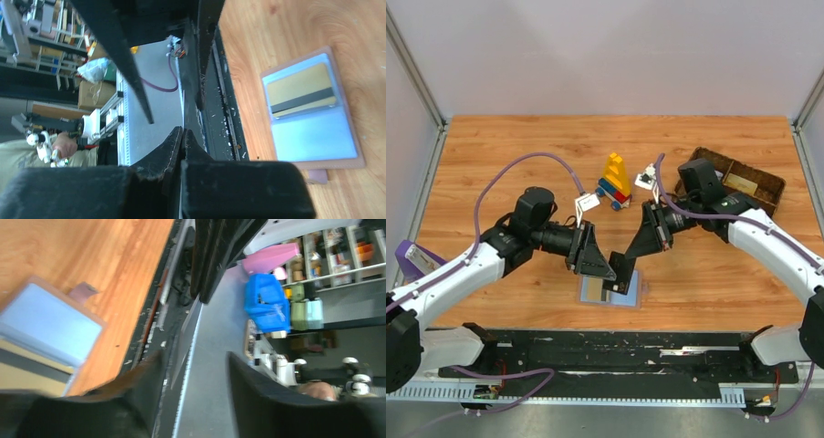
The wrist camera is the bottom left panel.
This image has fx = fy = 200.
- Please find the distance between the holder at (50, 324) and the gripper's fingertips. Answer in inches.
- 7.4 in.
